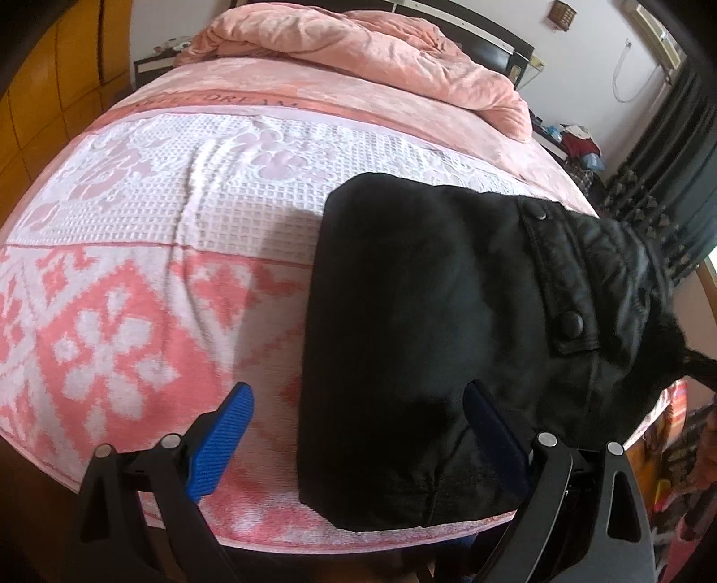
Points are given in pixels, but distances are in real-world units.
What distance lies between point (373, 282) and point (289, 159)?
0.862 feet

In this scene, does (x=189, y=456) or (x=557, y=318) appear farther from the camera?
(x=557, y=318)

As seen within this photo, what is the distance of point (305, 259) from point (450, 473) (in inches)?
7.87

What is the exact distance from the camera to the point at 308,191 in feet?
0.939

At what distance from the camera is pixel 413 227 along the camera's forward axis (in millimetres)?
155

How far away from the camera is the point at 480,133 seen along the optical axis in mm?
630

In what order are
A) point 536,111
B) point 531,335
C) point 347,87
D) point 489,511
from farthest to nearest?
point 536,111 > point 347,87 > point 531,335 > point 489,511

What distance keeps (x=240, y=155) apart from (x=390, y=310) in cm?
30.7

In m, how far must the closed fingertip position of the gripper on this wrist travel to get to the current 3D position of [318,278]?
0.069

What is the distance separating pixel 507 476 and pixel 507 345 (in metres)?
0.075

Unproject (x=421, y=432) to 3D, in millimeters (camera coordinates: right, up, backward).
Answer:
(27, -54, -106)

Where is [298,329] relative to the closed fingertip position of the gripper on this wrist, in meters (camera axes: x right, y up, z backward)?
(-0.045, 0.016, -0.075)

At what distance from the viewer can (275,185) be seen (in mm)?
280

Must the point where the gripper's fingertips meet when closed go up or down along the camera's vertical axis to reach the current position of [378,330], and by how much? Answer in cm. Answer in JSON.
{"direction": "up", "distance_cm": 2.3}

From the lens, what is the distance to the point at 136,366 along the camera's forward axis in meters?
0.154

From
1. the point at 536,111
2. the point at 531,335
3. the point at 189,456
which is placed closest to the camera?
the point at 189,456

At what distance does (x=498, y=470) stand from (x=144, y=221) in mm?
333

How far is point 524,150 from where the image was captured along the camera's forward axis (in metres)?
0.708

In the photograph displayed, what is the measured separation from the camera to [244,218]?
245 mm

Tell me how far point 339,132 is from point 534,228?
1.169ft

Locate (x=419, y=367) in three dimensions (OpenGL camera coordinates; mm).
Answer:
(27, -27, -118)

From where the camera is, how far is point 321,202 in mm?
281

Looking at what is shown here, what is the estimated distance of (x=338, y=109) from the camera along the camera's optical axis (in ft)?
1.454

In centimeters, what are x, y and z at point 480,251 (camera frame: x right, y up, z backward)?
(7.2, 3.2, -14.9)

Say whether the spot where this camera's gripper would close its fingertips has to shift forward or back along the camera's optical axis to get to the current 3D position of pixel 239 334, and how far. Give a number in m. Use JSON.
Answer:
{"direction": "forward", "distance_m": 0.060}

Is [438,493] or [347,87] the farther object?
[347,87]
